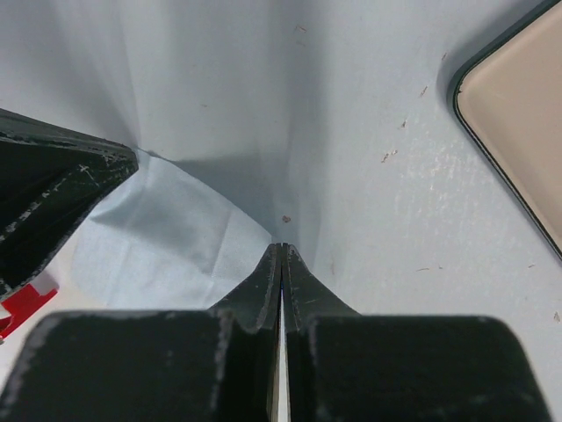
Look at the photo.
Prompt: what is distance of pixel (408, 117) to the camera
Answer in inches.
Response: Maybe 5.9 in.

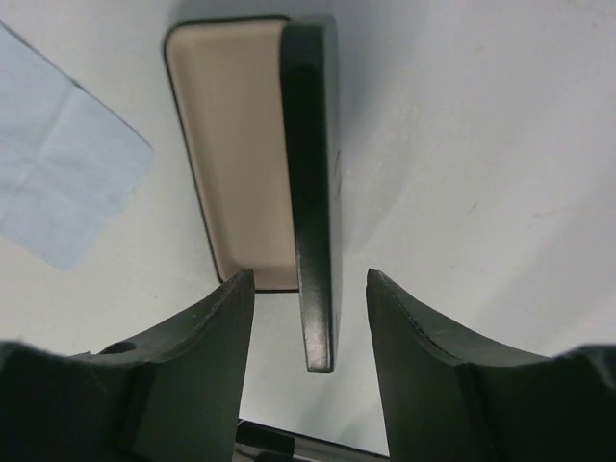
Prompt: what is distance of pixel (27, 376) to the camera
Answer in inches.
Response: Maybe 1.4 in.

